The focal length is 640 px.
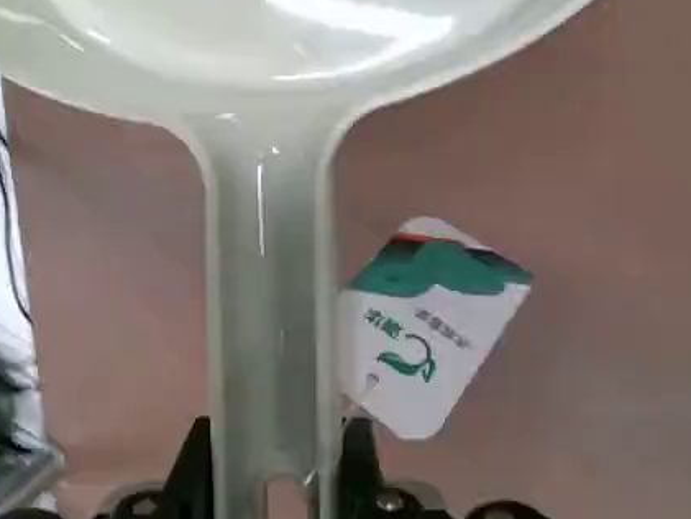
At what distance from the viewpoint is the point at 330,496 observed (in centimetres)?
13.6

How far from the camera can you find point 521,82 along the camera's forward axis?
39.2 cm

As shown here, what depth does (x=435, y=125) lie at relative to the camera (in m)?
0.428

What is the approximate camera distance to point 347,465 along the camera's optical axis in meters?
0.126

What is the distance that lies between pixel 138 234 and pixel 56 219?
11.5 centimetres

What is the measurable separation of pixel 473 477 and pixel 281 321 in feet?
1.504

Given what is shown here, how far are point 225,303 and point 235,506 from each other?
4.3 centimetres

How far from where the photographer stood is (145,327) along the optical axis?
2.178 ft

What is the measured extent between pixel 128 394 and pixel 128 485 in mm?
159

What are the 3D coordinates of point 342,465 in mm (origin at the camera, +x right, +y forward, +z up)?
(-1, 127, -40)

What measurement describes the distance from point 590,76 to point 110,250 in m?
0.474

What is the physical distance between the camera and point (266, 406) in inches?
5.59

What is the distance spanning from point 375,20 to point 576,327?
0.326 metres

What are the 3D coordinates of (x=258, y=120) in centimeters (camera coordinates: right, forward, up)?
(-2.1, 14.8, 3.3)

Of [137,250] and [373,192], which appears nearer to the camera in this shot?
[373,192]

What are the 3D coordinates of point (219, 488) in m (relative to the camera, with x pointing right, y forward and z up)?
(-0.026, 0.134, -0.048)

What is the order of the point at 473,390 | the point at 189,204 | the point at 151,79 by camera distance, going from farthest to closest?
the point at 189,204 > the point at 473,390 > the point at 151,79

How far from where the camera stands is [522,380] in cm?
48.7

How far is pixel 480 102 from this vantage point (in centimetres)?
40.8

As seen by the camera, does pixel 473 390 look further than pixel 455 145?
Yes

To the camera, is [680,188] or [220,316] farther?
[680,188]

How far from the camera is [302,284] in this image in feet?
0.465

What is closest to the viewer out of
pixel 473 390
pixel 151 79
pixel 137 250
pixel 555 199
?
pixel 151 79
